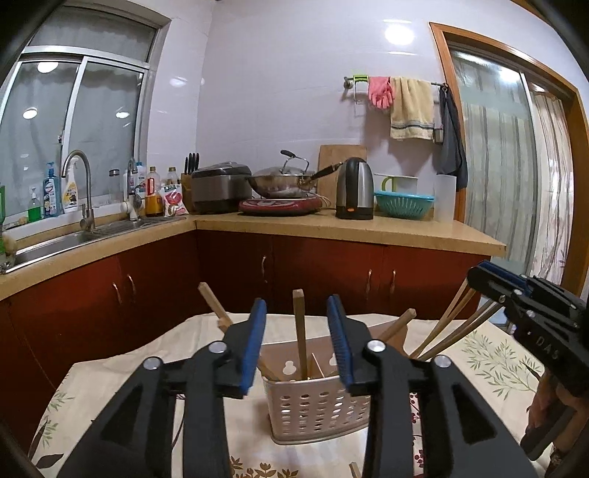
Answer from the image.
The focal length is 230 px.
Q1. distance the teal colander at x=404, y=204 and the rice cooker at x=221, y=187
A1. They're about 0.789 meters apart.

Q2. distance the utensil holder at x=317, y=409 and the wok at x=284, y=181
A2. They're about 0.837 meters apart.

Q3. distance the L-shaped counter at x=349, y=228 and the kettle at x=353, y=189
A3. They're about 0.191 meters apart.

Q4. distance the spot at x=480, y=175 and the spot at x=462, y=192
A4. They're about 0.417 meters apart.

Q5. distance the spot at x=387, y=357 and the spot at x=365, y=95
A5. They're about 1.287 meters apart.

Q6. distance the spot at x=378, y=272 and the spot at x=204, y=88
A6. They're about 1.738 meters apart.

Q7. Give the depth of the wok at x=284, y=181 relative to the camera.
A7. Roughly 0.901 meters.

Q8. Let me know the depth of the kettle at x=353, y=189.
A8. It's roughly 0.757 meters from the lens.

